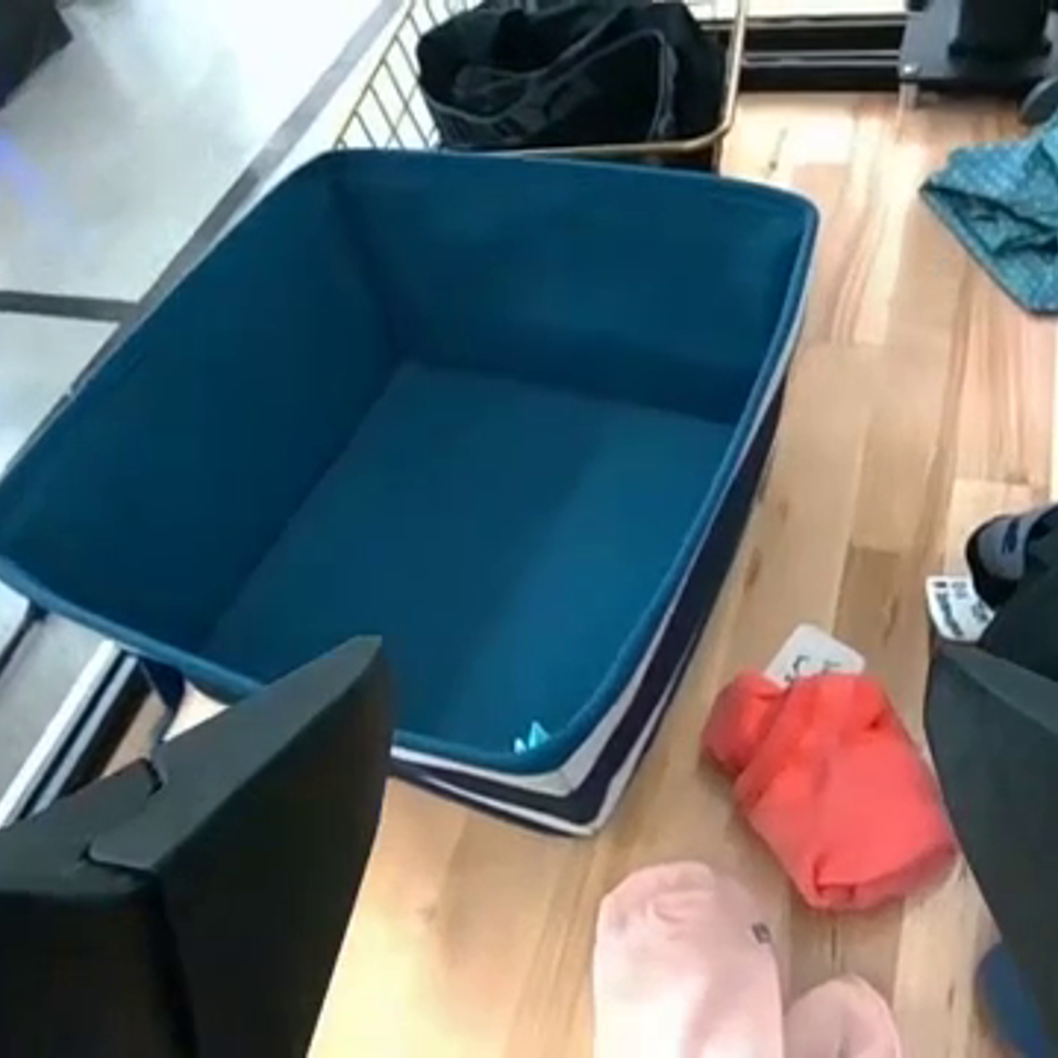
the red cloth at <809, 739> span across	6.7cm
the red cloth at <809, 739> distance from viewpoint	36.6cm
